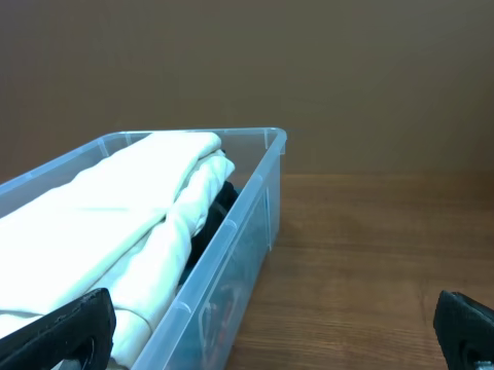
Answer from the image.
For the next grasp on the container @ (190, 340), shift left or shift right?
Left
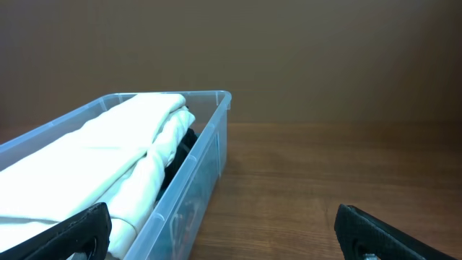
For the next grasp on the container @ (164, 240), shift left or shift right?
Left
